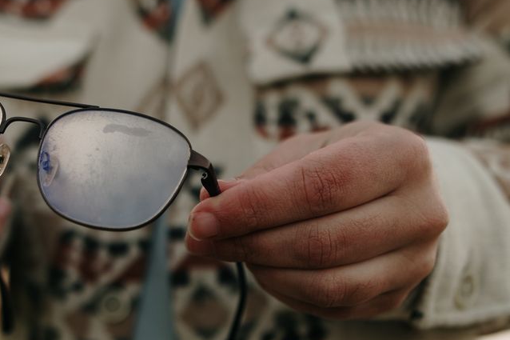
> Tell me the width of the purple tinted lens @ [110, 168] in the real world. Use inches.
2.1 inches.
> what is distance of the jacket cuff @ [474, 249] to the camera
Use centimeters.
28.2 centimeters.
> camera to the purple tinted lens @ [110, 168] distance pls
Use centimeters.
25.0 centimeters.
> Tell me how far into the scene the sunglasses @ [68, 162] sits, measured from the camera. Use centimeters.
25.3 centimeters.
